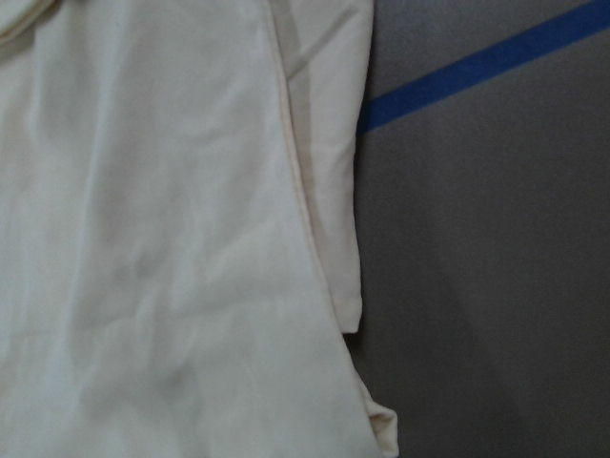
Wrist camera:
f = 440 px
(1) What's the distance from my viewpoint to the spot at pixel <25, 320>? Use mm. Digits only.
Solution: 190
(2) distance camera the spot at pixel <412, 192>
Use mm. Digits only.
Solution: 157
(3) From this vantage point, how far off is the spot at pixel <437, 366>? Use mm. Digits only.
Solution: 158
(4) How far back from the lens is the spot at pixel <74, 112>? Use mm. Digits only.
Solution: 174
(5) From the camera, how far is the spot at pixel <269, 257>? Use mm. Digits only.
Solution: 157
